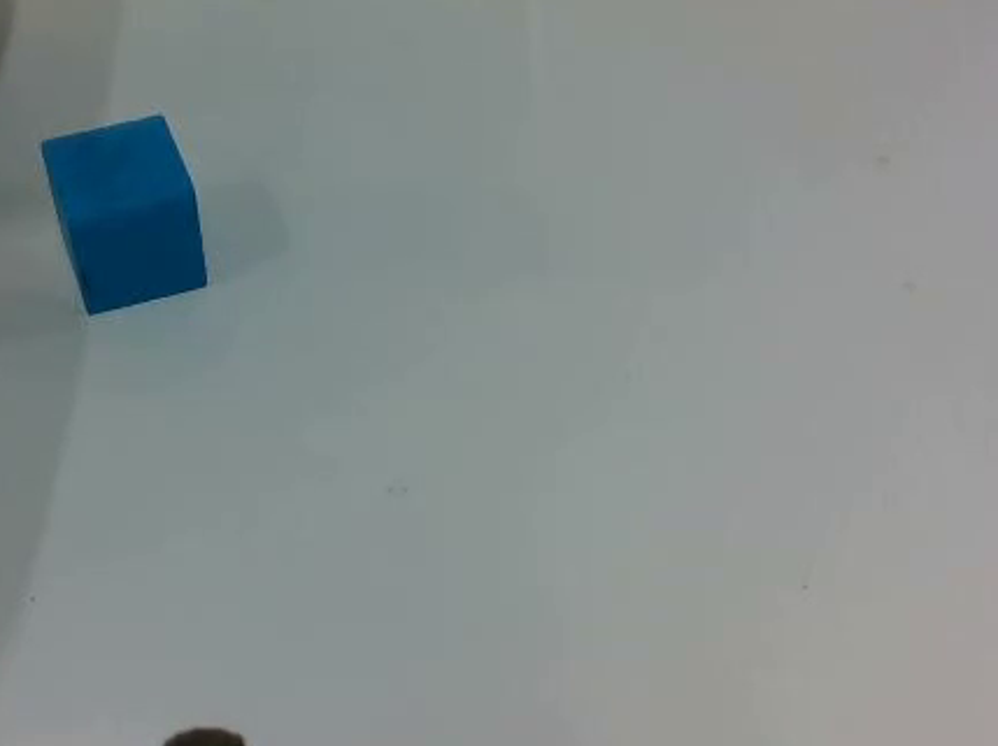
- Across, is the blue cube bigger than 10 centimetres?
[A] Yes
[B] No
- B
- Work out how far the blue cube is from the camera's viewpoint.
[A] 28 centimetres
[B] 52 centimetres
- B
